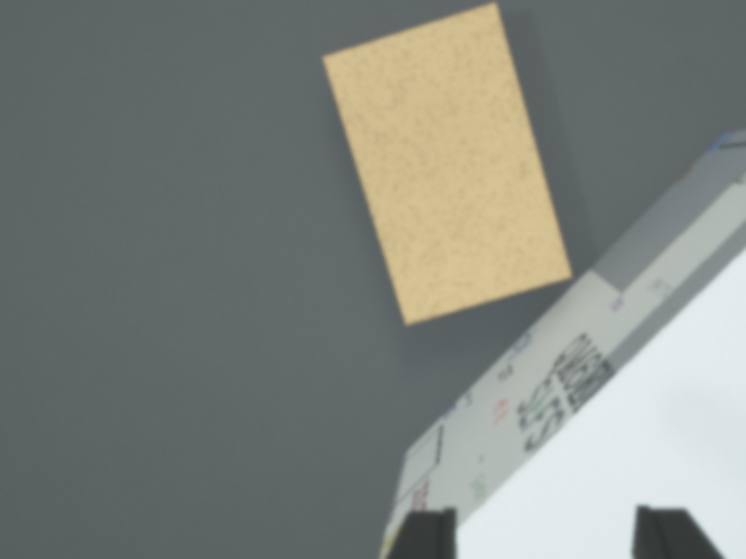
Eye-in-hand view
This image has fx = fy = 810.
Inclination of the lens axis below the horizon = 80°
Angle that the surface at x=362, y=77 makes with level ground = 0°
